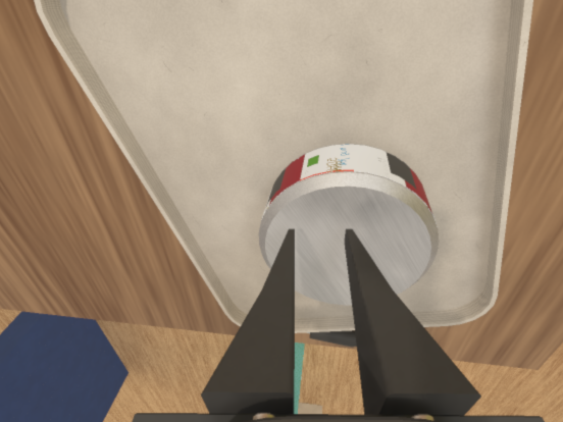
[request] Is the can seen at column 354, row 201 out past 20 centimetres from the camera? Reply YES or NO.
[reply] NO
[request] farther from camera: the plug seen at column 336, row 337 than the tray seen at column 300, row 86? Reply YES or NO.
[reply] YES
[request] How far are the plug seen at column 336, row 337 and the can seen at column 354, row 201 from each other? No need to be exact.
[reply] approximately 15 centimetres
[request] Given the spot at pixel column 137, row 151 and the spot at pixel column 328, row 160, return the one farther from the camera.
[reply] the spot at pixel column 137, row 151
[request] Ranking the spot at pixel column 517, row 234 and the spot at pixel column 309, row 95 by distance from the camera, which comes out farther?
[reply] the spot at pixel column 517, row 234
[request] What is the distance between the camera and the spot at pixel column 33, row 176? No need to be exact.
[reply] approximately 21 centimetres
